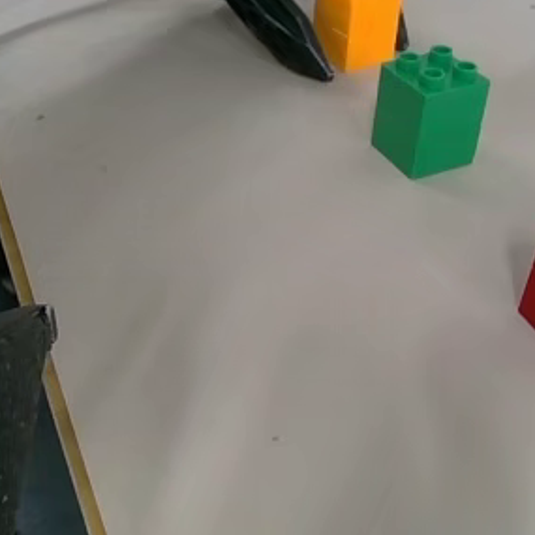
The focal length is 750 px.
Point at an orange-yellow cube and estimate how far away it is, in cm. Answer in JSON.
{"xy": [359, 4], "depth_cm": 34.3}
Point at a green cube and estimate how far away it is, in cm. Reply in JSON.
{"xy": [430, 107], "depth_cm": 27.8}
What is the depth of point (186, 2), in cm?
42.9
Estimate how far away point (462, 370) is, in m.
0.22
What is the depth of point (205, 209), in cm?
27.9
